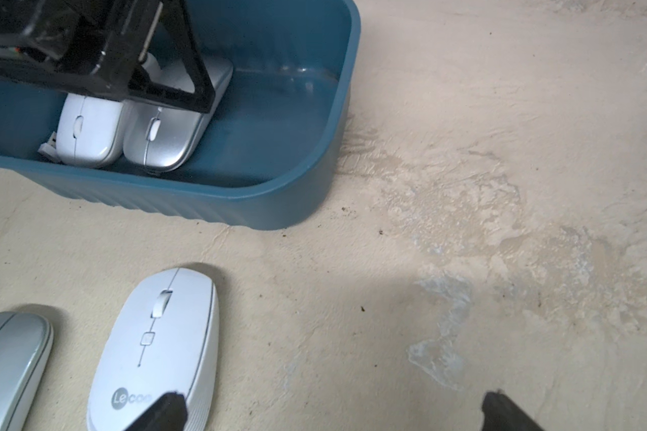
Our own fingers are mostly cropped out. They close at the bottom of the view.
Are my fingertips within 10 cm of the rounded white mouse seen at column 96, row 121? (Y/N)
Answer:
N
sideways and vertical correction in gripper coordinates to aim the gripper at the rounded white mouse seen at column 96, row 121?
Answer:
left 18.1 cm / up 3.5 cm
